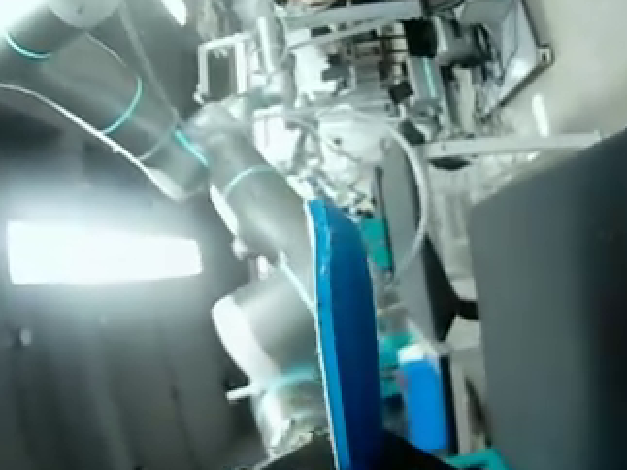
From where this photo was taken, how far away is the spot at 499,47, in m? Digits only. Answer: 1.719
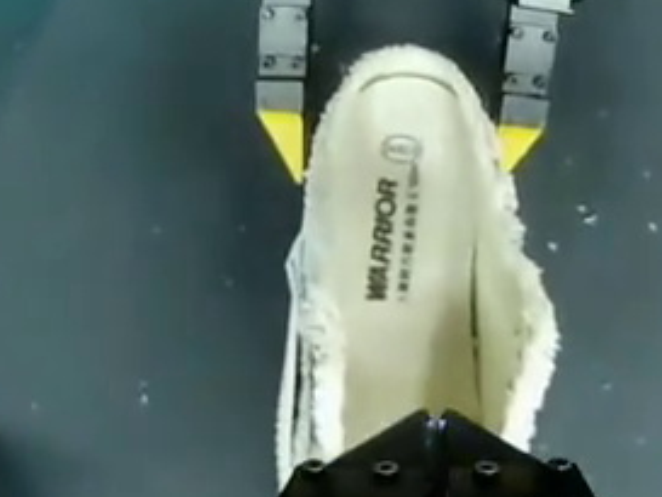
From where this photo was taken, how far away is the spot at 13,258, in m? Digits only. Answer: 0.244
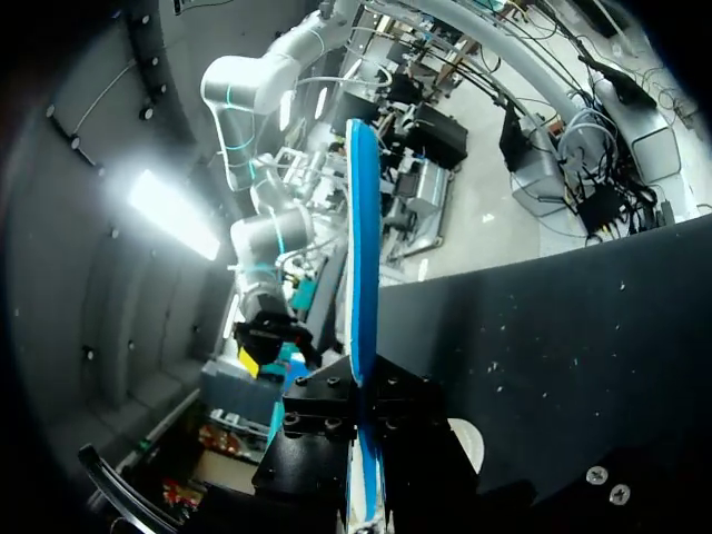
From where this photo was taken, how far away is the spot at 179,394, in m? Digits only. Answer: 3.122
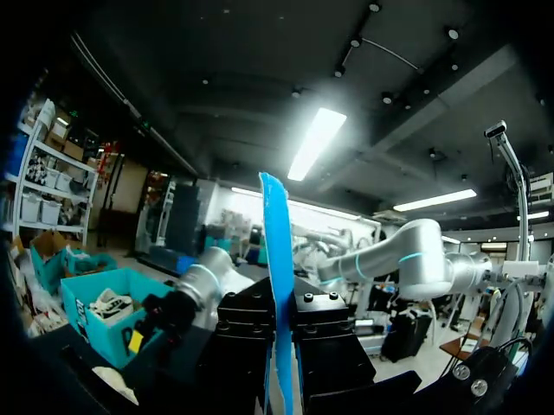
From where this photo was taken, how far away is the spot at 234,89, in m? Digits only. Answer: 2.053
